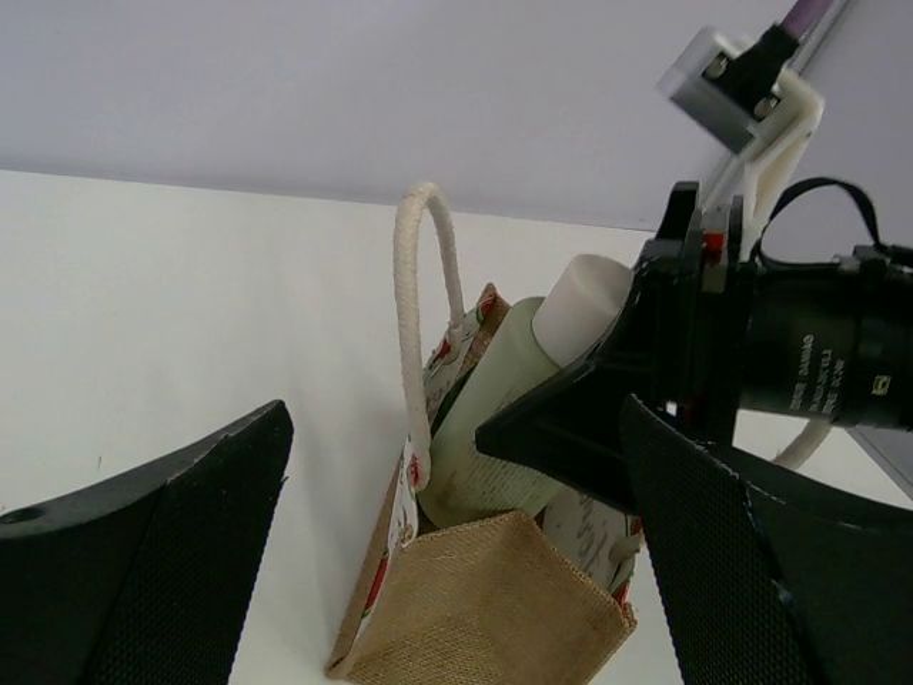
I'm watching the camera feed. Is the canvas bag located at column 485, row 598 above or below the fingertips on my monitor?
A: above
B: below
B
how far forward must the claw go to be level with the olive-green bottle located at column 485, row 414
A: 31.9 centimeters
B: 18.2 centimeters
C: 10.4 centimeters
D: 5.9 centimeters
D
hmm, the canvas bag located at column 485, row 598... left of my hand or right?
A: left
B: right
B
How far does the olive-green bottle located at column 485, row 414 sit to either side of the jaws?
Right by 1.3 centimeters.
